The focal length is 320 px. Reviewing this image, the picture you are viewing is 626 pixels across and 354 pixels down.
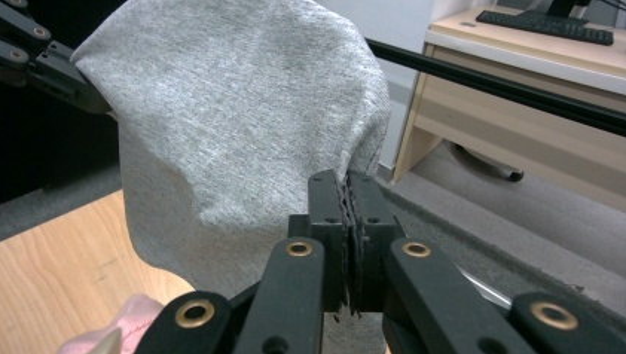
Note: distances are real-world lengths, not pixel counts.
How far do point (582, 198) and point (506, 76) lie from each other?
0.938 m

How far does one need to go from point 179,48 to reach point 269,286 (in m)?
0.160

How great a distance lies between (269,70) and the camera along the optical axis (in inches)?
6.34

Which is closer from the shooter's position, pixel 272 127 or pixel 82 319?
pixel 272 127

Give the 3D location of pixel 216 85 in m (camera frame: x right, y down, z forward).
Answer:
(-0.050, -0.048, 0.168)

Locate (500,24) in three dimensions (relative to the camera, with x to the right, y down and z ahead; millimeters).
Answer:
(685, -558, 1176)

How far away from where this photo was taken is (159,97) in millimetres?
173

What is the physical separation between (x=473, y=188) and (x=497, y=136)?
0.452 meters

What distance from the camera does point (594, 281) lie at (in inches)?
47.11

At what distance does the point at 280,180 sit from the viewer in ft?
0.480

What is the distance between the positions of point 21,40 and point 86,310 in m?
0.360

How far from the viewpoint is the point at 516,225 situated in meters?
1.403

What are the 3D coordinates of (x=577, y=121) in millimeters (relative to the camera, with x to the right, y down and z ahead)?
(604, -127, 735)

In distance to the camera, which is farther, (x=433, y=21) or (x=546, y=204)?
(x=546, y=204)

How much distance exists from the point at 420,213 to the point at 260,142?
1382mm

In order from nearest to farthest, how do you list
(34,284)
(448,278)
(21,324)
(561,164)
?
(448,278) < (21,324) < (34,284) < (561,164)

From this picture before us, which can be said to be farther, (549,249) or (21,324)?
(549,249)

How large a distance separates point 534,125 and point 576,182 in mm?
236

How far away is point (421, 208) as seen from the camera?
1.457m

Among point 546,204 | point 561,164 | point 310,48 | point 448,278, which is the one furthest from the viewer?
point 546,204

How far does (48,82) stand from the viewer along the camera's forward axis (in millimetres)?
186

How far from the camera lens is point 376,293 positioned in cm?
8.1

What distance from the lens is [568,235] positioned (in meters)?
1.373
